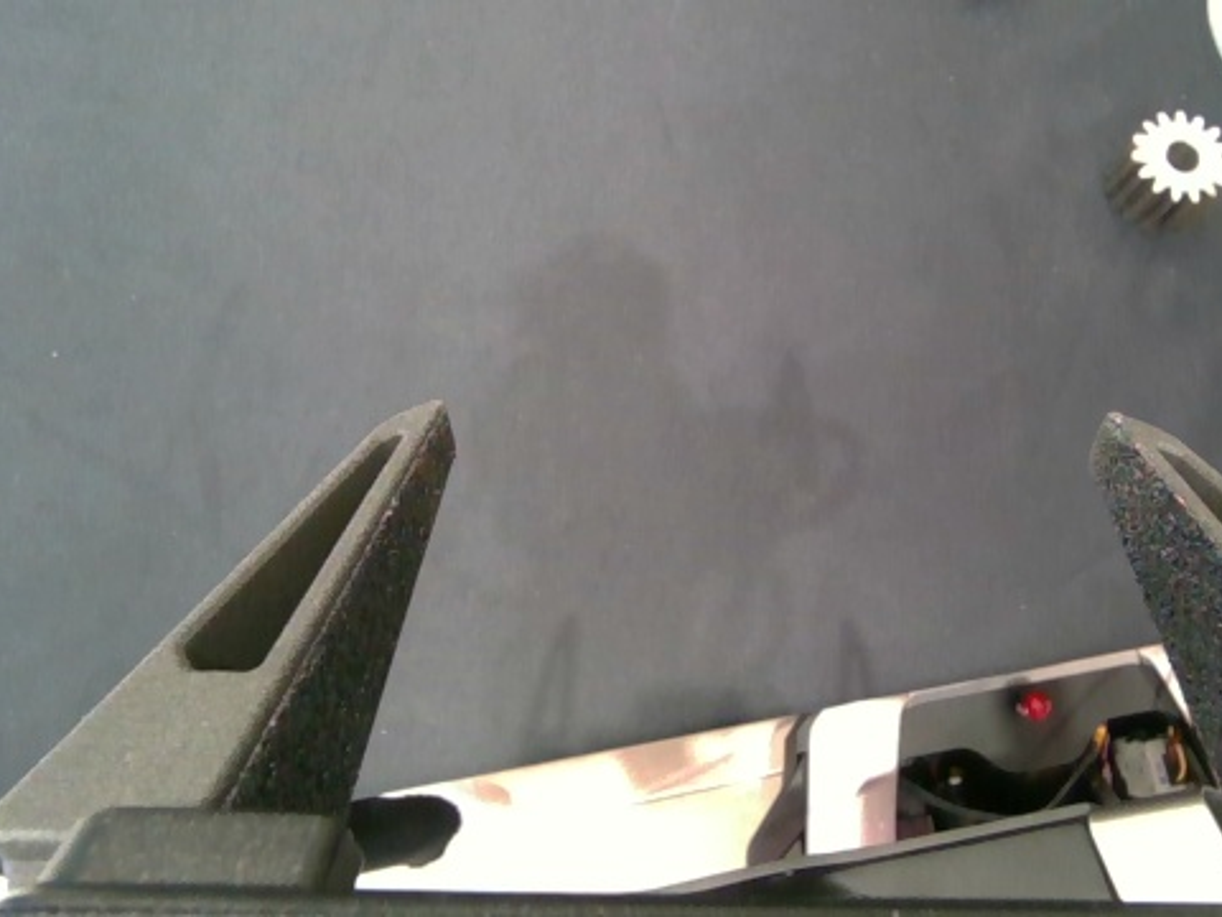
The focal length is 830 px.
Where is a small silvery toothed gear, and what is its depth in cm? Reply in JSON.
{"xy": [1172, 177], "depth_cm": 33.8}
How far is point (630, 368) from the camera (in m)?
0.34
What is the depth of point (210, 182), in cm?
34.4
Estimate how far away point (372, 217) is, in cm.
34.5
